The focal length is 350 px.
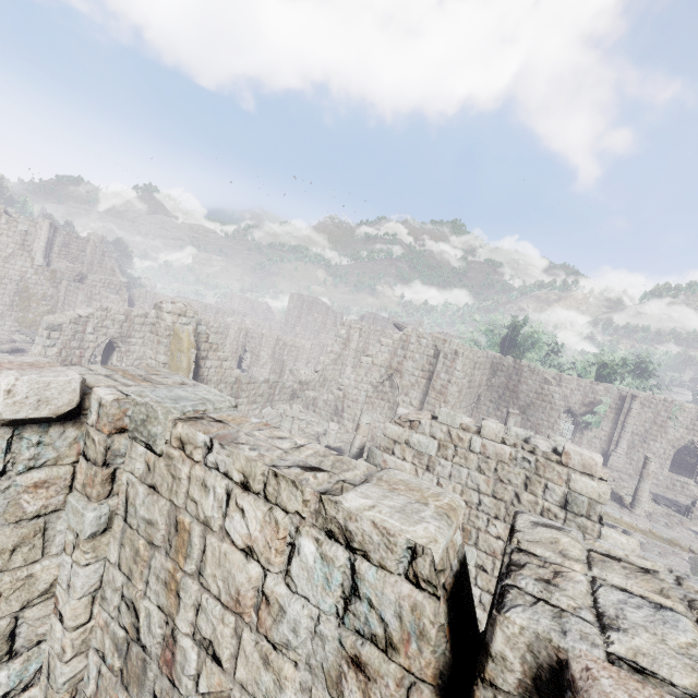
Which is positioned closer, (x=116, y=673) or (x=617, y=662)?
(x=617, y=662)

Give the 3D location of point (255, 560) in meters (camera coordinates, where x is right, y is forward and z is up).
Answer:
(-0.69, 2.58, -1.56)

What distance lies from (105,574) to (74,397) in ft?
6.12

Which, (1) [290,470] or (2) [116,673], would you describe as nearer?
(1) [290,470]

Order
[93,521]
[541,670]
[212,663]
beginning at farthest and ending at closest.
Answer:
1. [93,521]
2. [212,663]
3. [541,670]

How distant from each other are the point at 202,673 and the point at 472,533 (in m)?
6.81

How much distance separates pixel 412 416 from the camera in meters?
9.06

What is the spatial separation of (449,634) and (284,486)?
4.27 ft

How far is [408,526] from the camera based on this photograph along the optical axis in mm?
2047

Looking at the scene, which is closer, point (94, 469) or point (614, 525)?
point (94, 469)

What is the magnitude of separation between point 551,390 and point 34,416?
89.6 ft

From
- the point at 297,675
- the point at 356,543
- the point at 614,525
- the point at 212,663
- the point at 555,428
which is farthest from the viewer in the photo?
the point at 555,428

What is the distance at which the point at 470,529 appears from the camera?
318 inches

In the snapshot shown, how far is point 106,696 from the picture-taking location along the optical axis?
3.41 metres

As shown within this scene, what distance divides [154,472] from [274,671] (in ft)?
6.14

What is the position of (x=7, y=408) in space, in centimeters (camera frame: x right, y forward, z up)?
(-275, 281, -48)

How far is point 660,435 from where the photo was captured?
93.1ft

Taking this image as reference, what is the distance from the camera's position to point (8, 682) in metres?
3.34

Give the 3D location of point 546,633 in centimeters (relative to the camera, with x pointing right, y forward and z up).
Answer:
(84, 149, -121)

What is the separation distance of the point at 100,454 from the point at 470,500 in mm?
7516

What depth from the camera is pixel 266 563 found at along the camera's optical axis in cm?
253

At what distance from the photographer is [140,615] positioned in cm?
323

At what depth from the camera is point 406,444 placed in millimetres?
9125
